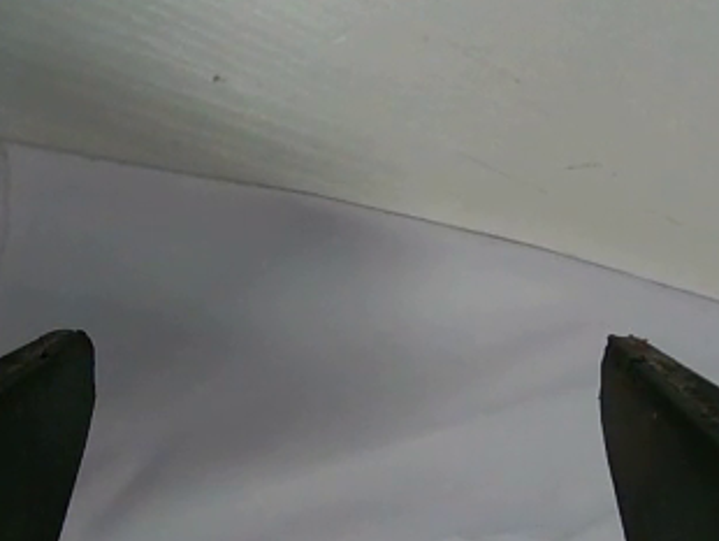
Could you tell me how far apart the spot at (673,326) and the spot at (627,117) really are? 0.074 meters
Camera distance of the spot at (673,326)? 0.278 meters
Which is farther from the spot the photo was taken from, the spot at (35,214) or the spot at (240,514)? the spot at (240,514)
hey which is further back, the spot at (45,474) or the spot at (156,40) the spot at (156,40)
